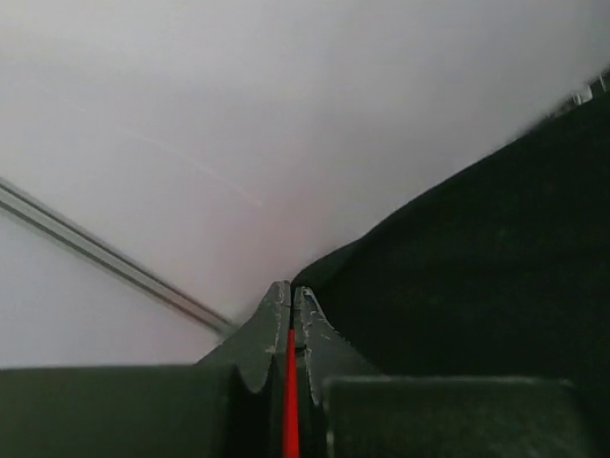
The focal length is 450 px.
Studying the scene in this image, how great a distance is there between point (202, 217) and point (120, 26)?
0.298 m

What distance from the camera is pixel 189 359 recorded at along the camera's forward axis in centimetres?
73.3

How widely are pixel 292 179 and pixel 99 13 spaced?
35.3 cm

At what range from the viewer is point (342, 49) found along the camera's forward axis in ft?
2.055

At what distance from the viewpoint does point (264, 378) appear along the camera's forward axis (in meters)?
0.072

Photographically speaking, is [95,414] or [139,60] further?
[139,60]

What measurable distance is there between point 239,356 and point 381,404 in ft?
0.184

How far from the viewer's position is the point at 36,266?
572 millimetres

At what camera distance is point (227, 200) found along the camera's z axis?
716 mm

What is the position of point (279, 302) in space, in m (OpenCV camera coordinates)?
(-0.007, 0.020, 0.121)

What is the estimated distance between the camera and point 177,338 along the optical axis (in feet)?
2.429

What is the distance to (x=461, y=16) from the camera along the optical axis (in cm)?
65.1

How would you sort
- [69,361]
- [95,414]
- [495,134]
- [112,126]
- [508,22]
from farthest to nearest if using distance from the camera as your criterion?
[495,134] → [508,22] → [112,126] → [69,361] → [95,414]

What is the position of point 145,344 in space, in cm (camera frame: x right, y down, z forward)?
(-23.9, 17.3, 66.1)

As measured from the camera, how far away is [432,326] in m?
0.171

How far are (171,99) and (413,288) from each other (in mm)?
510

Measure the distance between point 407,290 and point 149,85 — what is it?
0.509 m

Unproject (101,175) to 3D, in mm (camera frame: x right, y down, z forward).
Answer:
(-286, -76, 623)

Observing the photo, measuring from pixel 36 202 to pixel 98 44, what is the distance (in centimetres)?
23.8

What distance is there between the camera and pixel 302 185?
74.3 centimetres

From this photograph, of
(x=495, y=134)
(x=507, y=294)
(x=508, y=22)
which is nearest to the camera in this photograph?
(x=507, y=294)

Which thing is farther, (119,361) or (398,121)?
(398,121)

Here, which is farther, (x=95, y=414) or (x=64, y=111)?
(x=64, y=111)
